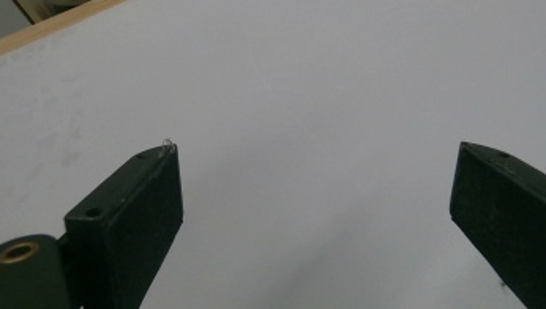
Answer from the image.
Operator: Kindly provide the distance between the point at <496, 79> and the point at <139, 218>. Give it in centimeters.
Robot: about 22.2 cm
Operator: I'd like the distance from the camera to the point at <71, 268>. Give it in centimeters.
Robot: about 6.7 cm
Operator: Is the point at <139, 218> or is the point at <317, 103> the farther one from the camera?
Robot: the point at <317, 103>
